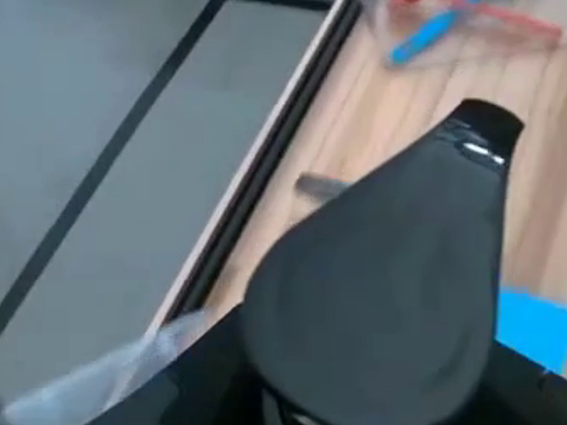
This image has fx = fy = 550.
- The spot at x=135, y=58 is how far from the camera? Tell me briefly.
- The scene depth at the spot at x=135, y=58 is 206 cm.
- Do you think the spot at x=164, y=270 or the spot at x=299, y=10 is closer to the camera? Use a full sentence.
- Between the spot at x=164, y=270 and the spot at x=299, y=10, the one closer to the camera is the spot at x=164, y=270.
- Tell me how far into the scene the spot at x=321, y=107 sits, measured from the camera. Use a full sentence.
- Seen from the camera, the spot at x=321, y=107 lies at a depth of 61 cm.
